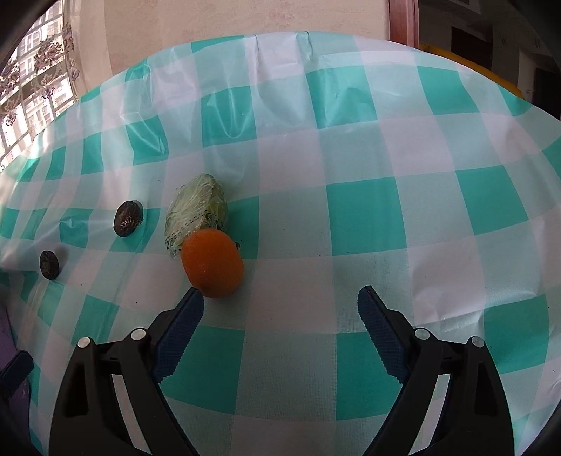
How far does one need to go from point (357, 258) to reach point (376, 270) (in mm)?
16

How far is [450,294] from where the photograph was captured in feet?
0.360

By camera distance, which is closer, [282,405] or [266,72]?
[282,405]

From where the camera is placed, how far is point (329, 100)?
0.532ft

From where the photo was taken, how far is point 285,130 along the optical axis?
0.588 feet

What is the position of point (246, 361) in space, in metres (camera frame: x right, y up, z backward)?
(-0.021, -0.076, -0.110)

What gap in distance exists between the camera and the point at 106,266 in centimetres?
16.2

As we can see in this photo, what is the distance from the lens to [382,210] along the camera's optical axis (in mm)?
147

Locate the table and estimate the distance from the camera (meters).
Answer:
(386, 147), 0.153 meters

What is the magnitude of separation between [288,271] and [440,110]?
19.7 centimetres

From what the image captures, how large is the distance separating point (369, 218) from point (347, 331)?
0.267 feet

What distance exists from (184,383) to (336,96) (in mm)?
246

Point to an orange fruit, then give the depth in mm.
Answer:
[212,262], 117 mm

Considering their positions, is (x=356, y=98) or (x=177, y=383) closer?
(x=177, y=383)

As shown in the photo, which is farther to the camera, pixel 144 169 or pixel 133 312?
pixel 144 169

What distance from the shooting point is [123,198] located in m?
0.208

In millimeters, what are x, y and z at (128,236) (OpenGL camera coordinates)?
(-163, -4, -187)

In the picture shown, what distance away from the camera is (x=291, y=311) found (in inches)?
5.16

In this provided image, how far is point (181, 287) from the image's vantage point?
146mm
